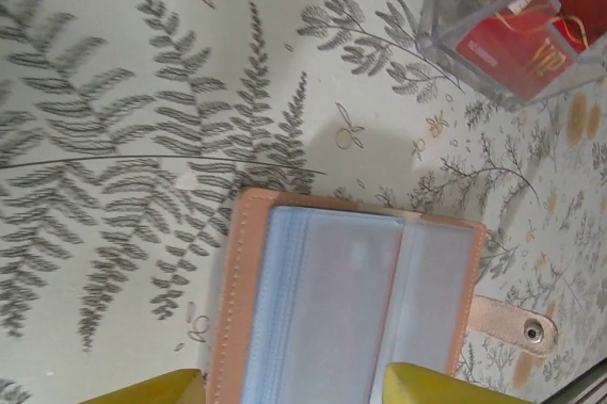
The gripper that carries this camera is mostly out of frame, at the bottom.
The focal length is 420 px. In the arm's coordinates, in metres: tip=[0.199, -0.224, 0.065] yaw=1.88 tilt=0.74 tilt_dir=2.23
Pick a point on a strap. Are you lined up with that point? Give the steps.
Strap: at (507, 321)
Spot straight below the gripper: (186, 316)
Offset right in the picture ≈ 0.170 m
Offset up in the picture ≈ -0.044 m
Picture right, in the arm's axes = (cos(yaw), sin(yaw)) = (cos(1.88), sin(1.88)) = (-0.304, 0.953)
Picture up, in the arm's axes = (-sin(yaw), cos(yaw)) = (-0.953, -0.304)
Move = offset right × picture right + offset up × picture up = 0.170 × (-0.304, 0.953) + (-0.044) × (-0.953, -0.304) = (-0.010, 0.175) m
New position = tip + move = (0.199, -0.224) + (-0.010, 0.175) = (0.189, -0.049) m
Length of the move = √((-0.010)² + 0.175²) = 0.175 m
Lined up (within 0.02 m)? 0.175 ≥ 0.02, so no
